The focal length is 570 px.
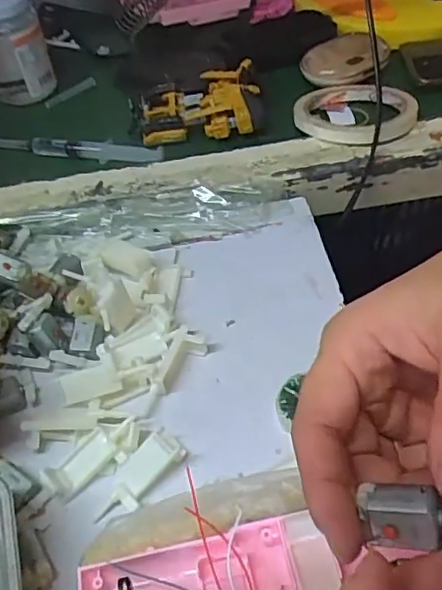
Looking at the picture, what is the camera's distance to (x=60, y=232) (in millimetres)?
434

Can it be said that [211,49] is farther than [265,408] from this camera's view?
Yes

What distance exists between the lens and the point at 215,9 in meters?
0.615

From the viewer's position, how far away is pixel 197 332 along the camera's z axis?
1.204 feet

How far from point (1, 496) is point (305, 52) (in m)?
0.475

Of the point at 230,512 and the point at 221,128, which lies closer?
the point at 230,512

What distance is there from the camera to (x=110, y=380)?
32.9 cm

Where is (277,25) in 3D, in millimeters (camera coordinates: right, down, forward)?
(57, -272, 580)

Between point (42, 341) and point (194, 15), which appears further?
point (194, 15)

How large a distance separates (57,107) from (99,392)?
0.342m

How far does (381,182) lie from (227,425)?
0.242 m

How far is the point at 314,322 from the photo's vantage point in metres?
0.366

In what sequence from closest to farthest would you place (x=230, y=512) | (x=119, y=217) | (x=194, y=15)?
(x=230, y=512)
(x=119, y=217)
(x=194, y=15)

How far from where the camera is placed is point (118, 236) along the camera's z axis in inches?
16.96

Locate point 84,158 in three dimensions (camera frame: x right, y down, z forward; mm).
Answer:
(-117, -117, 486)

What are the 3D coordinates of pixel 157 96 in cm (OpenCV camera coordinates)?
(-5.6, -17.5, 50.3)

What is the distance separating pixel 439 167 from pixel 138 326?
0.883ft

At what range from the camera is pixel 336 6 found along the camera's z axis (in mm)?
583

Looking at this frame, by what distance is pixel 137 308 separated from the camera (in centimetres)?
38.3

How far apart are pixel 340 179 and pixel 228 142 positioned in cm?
9.7

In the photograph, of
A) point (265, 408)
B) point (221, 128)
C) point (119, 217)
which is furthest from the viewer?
point (221, 128)

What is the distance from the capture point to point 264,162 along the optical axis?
0.451 meters

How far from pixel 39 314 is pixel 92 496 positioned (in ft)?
0.383
